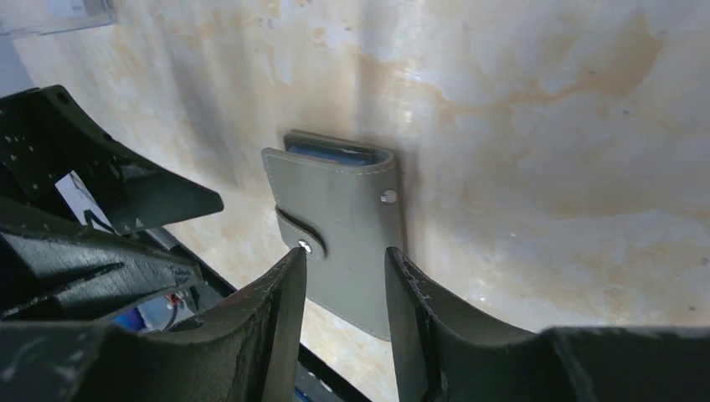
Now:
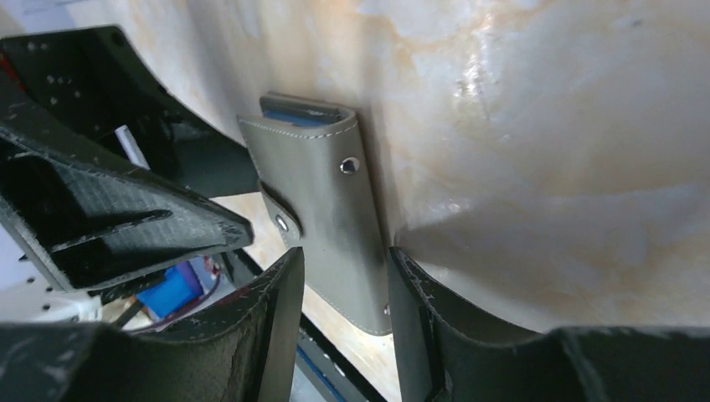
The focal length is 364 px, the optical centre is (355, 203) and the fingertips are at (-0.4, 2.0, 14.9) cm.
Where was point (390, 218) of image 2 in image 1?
[415, 236]
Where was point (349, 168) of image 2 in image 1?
[388, 199]
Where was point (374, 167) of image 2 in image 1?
[405, 197]
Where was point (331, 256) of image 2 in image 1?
[354, 273]
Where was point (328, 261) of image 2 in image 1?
[349, 278]
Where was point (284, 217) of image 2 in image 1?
[309, 241]
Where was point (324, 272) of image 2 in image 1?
[341, 287]
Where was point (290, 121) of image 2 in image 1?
[321, 156]
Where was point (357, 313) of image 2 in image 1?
[370, 321]
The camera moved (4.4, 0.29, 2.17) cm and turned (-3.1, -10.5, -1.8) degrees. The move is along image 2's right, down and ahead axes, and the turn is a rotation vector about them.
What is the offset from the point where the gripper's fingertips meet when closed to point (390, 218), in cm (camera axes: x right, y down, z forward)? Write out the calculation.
In image 1: (415, 236)
Lens distortion: small
With the camera's turn undone = (415, 236) rotated by (3.1, 10.5, 1.8) degrees = (485, 220)
Disparity in x = 485 - 390 = 95 px
Pixels from centre = 485 - 355 = 130 px
Depth = (focal length * move right - pixels from centre * move ahead) / disparity = (364 * 4.4 - 130 * 2.17) / 95 = (1601.6 - 282.1) / 95 = 1319.5 / 95 = 13.9 cm
Right of the camera = (x - centre x) * depth / focal length = (390 - 355) * 13.9 / 364 = 1.3 cm
Down from the camera = (y - centre y) * depth / focal length = (218 - 203) * 13.9 / 364 = 0.6 cm
Offset = (right, down, depth) - fingertips = (1.3, 0.6, 13.9) - (-0.4, 2.0, 14.9) = (1.7, -1.4, -1.0) cm
Would the fingertips close on that exact spot? maybe
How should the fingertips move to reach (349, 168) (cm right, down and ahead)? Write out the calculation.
In image 1: (388, 199)
Lens distortion: small
With the camera's turn undone = (388, 199) rotated by (3.1, 10.5, 1.8) degrees = (458, 181)
Disparity in x = 458 - 349 = 109 px
Pixels from centre = 458 - 355 = 103 px
Depth = (focal length * move right - pixels from centre * move ahead) / disparity = (364 * 4.4 - 103 * 2.17) / 109 = (1601.6 - 223.51) / 109 = 1378.09 / 109 = 12.6 cm
Right of the camera = (x - centre x) * depth / focal length = (349 - 355) * 12.6 / 364 = -0.2 cm
Down from the camera = (y - centre y) * depth / focal length = (168 - 203) * 12.6 / 364 = -1.2 cm
Offset = (right, down, depth) - fingertips = (-0.2, -1.2, 12.6) - (-0.4, 2.0, 14.9) = (0.2, -3.2, -2.3) cm
Would the fingertips close on that exact spot? no
